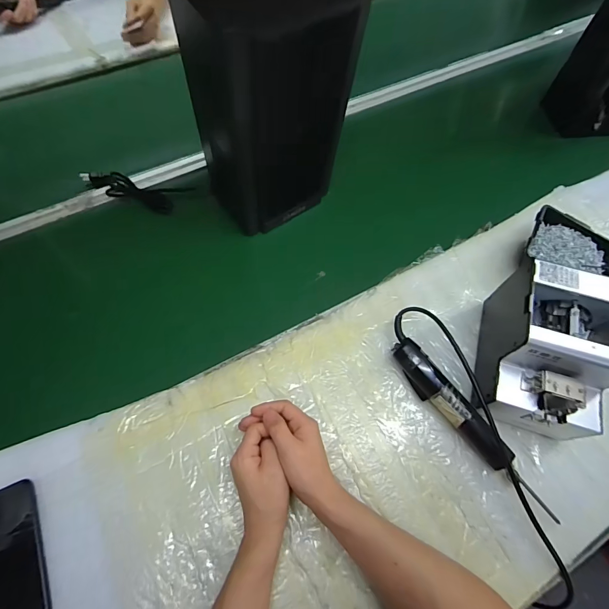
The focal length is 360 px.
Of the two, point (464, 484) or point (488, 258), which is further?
point (488, 258)

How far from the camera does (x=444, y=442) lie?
0.487 meters

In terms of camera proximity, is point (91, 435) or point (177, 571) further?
point (91, 435)

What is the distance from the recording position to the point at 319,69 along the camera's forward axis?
437 mm

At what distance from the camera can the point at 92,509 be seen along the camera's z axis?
0.451 m

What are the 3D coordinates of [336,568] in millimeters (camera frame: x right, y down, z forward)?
(38, 315, 426)

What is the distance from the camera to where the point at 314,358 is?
21.22 inches

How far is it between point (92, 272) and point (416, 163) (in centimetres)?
66.4

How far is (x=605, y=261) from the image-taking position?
0.583m

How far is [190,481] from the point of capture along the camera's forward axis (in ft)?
1.527

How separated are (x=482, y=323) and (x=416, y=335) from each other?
105 millimetres

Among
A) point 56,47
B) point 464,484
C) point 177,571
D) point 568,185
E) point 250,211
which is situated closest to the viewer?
point 177,571

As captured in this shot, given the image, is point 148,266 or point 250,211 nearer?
point 250,211

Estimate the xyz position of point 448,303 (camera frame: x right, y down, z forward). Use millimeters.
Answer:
(235, -1, 583)

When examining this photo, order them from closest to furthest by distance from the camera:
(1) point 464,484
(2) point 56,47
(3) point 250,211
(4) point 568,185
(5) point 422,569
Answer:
(5) point 422,569
(1) point 464,484
(3) point 250,211
(4) point 568,185
(2) point 56,47

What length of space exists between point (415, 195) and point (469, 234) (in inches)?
4.86

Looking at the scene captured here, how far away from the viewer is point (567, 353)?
0.402 metres

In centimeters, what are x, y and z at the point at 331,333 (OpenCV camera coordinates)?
(4.1, 4.5, 55.6)

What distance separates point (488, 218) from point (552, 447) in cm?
40.8

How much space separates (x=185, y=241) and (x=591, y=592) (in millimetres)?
1420

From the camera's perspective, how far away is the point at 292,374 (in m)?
0.527

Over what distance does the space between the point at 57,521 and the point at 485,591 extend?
1.630 ft

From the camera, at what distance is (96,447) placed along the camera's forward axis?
48.1cm
